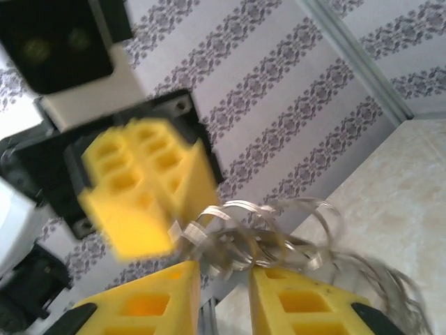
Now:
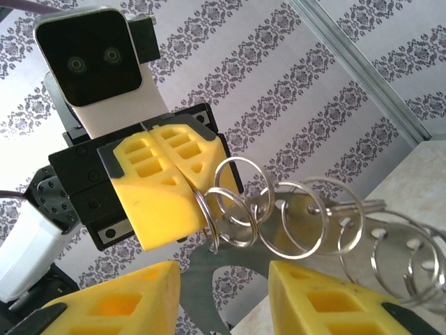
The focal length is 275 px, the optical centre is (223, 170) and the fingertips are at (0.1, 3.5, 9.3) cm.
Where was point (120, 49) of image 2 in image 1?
[86, 30]
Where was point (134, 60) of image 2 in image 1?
[102, 44]
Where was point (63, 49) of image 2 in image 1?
[20, 30]
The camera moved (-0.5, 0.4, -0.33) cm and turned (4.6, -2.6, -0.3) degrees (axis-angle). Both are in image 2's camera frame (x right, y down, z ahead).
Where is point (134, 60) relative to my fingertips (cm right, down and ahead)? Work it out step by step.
Same point in image 1: (102, 44)
Lens distortion: too large to triangulate
Depth by eye: about 15.0 cm
Right of the camera = (x - centre x) * depth / focal length = (134 - 223) * 15.0 / 275 = -4.9 cm
Down from the camera = (y - centre y) * depth / focal length = (60 - 170) * 15.0 / 275 = -6.0 cm
From the fingertips = (right, down, depth) - fingertips = (-4.9, -6.0, 15.0) - (0.1, 3.5, 9.3) = (-5.0, -9.5, 5.7) cm
Between the fingers? no
